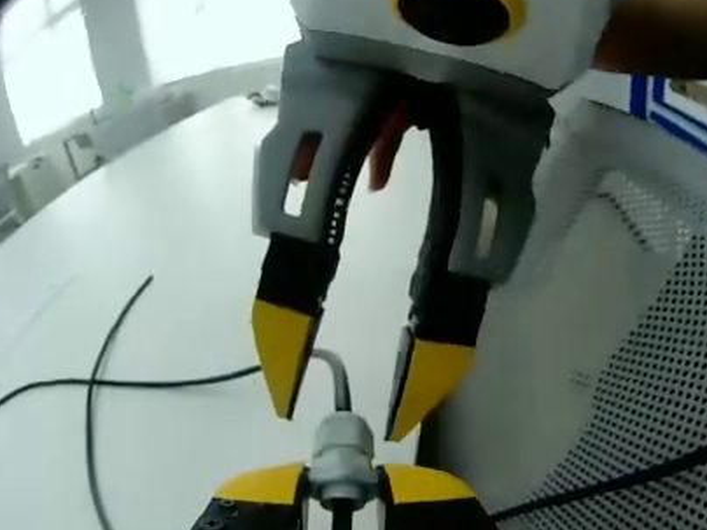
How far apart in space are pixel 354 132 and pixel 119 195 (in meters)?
0.899

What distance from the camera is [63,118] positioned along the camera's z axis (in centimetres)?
246.3

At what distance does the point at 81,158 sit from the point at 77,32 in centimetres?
114.5

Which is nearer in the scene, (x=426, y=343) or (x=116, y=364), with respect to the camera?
(x=426, y=343)

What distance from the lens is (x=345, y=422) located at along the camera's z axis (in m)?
0.116

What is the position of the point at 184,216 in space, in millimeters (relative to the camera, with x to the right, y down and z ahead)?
(-295, -91, 602)

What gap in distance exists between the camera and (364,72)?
0.330ft

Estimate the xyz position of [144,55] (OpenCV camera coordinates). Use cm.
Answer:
(-145.8, -154.1, 203.3)

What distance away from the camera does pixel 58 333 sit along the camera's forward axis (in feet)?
1.239

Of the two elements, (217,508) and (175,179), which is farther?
(175,179)

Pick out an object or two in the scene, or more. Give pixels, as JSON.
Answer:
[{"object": "white cable gland", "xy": [342, 460]}]

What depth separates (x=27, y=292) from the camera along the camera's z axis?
18.67 inches

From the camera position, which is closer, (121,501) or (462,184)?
(462,184)

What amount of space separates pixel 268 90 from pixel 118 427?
1.416 metres

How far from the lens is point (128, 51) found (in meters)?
2.014

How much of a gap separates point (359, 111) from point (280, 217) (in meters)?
0.040

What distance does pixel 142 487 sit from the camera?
8.60 inches

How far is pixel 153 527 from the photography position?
0.191 meters
